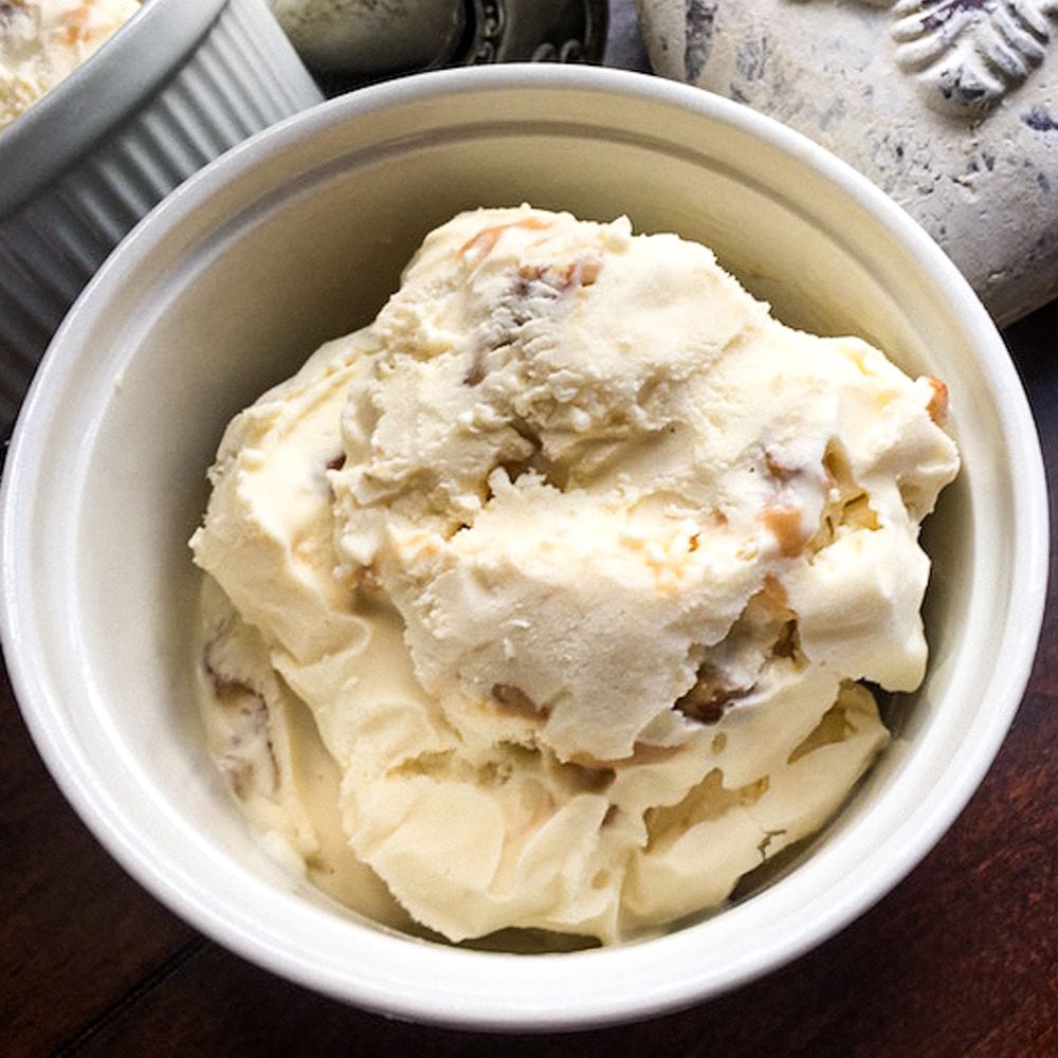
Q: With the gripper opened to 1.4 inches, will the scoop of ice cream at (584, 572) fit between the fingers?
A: no
